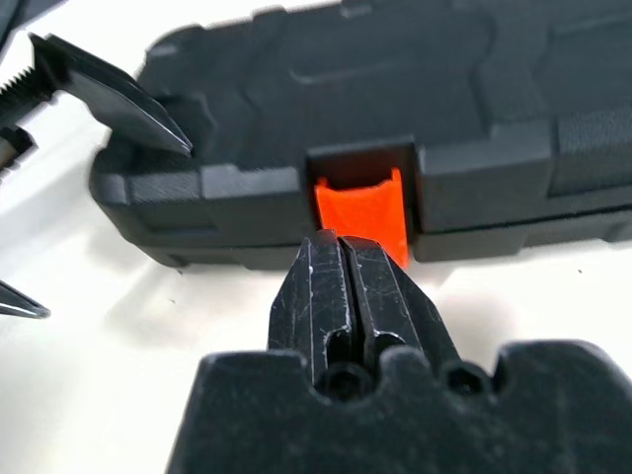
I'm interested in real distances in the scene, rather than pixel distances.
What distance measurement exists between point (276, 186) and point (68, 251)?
148 mm

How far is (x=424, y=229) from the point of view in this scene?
0.461 feet

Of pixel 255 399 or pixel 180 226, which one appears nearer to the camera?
pixel 255 399

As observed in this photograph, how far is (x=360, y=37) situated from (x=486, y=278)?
117 millimetres

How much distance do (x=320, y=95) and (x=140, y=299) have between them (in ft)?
0.405

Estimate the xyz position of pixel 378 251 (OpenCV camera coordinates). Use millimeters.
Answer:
(17, 4, 103)

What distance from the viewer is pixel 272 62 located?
6.93 inches

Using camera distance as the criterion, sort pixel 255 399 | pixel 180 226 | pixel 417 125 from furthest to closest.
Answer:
pixel 180 226, pixel 417 125, pixel 255 399

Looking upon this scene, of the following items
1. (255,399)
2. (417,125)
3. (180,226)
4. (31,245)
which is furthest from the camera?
(31,245)

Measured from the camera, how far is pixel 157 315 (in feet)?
0.573

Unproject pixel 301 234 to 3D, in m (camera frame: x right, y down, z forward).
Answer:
(-0.004, 0.000, 0.146)

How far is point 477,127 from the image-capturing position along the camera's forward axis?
12.2 cm

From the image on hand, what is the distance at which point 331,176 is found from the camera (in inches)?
5.34

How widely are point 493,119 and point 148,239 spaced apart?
0.138 metres

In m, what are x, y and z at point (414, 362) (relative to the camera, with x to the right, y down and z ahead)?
(0.016, 0.020, 0.060)

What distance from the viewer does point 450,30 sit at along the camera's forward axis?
159 millimetres

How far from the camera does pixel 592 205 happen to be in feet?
0.419

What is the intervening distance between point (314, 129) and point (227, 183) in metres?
0.036

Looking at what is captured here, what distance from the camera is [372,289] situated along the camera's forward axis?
7.2 centimetres

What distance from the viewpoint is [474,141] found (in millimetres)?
119

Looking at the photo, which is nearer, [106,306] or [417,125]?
[417,125]

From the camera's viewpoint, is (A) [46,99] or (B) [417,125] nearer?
(B) [417,125]

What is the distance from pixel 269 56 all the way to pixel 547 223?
5.38 inches
